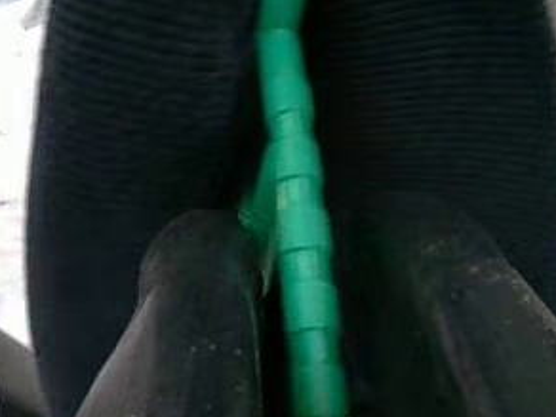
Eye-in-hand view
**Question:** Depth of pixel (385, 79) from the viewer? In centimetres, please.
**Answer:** 9.8

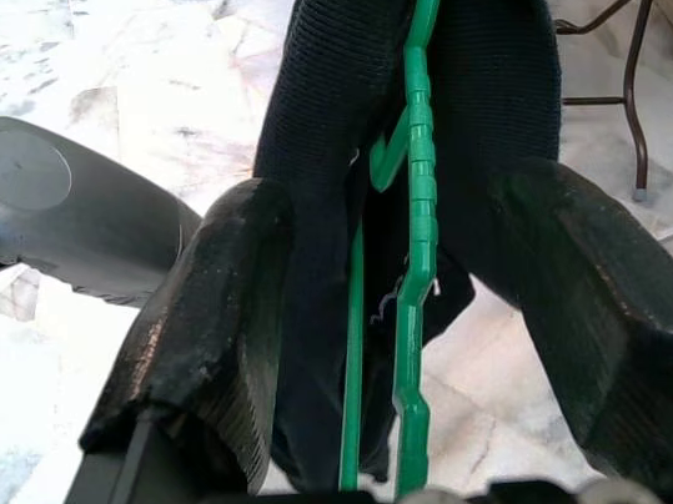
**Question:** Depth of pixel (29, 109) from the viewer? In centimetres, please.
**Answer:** 119.2

